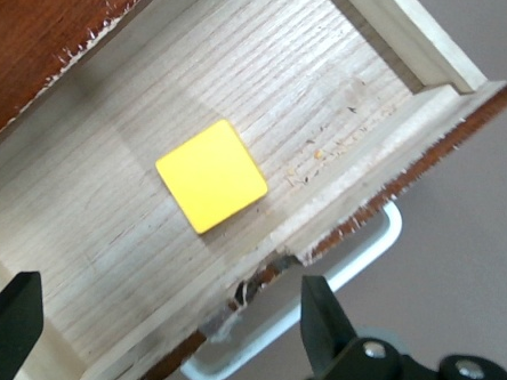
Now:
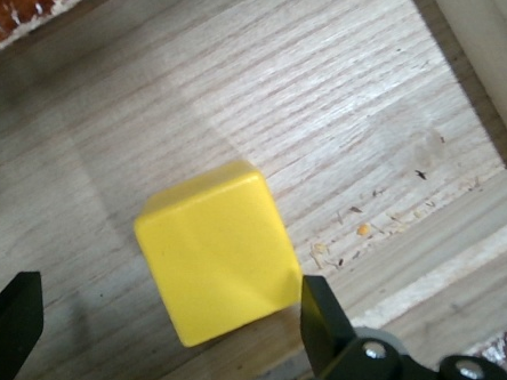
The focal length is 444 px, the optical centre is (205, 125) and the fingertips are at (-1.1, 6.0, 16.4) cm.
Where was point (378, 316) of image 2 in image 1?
[321, 201]
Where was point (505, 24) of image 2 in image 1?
out of view
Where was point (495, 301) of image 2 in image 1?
[384, 174]
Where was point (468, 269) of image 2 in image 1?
[376, 161]
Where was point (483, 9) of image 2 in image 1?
out of view
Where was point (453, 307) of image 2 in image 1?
[363, 184]
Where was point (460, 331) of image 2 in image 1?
[362, 194]
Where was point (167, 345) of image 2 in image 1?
[198, 253]
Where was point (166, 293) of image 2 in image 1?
[181, 203]
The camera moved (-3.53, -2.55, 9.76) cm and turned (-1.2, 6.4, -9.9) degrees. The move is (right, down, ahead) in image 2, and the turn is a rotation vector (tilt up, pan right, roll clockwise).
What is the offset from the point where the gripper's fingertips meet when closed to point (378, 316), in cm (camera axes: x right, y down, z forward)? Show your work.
Match in image 1: (321, 201)
Lens distortion: small
Corrected for the turn = (321, 201) rotated by (1.2, -6.4, 9.9) degrees = (256, 204)
Shift in x = 256 - 378 = -122 px
Pixels from centre = 256 - 205 = 51 px
Depth = (focal length × move right - pixels from centre × move ahead) / shift = (444 × (-3.53) - 51 × 9.76) / (-122) = (-1567.32 - 497.76) / (-122) = -2065.08 / (-122) = 16.9 cm
Right of the camera = (x - centre x) × depth / focal length = (378 - 205) × 16.9 / 444 = 6.6 cm
Down from the camera = (y - centre y) × depth / focal length = (316 - 125) × 16.9 / 444 = 7.3 cm
Offset = (right, down, depth) - fingertips = (6.6, 7.3, 16.9) - (-1.1, 6.0, 16.4) = (7.7, 1.3, 0.5) cm
Between the fingers? no
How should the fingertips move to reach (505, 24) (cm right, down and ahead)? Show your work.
Match in image 1: out of view, so can't triangulate
Estimated depth ≈ 17.1 cm
Right of the camera = (x - centre x) × depth / focal length = (505 - 205) × 17.1 / 444 = 11.6 cm
Down from the camera = (y - centre y) × depth / focal length = (24 - 125) × 17.1 / 444 = -3.9 cm
Offset = (right, down, depth) - fingertips = (11.6, -3.9, 17.1) - (-1.1, 6.0, 16.4) = (12.7, -9.9, 0.7) cm
Between the fingers? no
